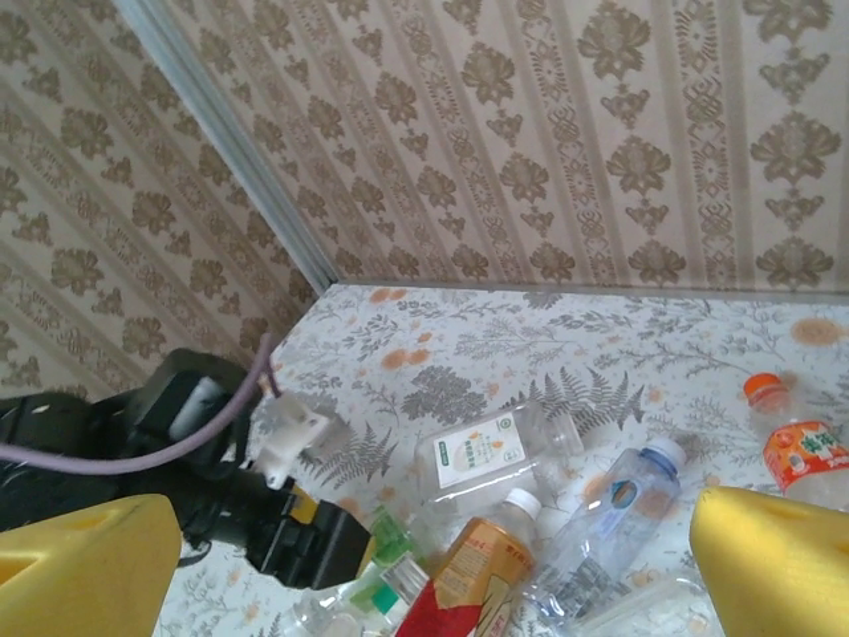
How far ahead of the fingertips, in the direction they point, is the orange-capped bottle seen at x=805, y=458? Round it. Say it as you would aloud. twenty-two centimetres
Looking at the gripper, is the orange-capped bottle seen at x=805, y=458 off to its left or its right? right
